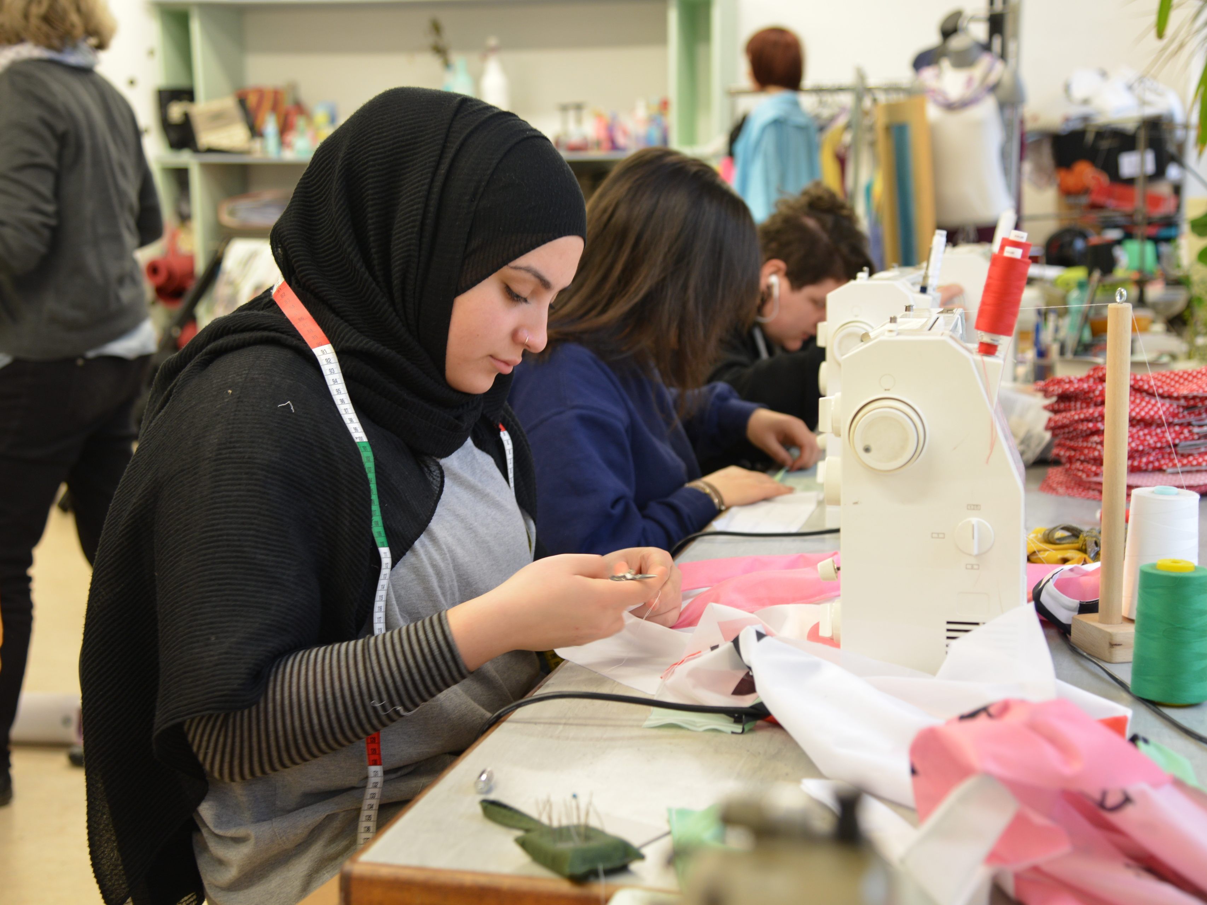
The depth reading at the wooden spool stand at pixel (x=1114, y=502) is 4.4 ft.
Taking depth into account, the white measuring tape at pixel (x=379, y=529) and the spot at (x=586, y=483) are 1.7 ft apart.
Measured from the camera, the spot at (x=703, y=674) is 4.1 ft away.
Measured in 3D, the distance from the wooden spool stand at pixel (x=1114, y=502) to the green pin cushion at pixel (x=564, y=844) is 1.9 ft.
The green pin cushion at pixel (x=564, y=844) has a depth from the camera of 3.4 ft.
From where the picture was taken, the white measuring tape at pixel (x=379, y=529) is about 4.3 ft away.
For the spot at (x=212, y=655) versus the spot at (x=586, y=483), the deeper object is the spot at (x=586, y=483).
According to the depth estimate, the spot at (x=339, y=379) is 4.4 ft from the camera.
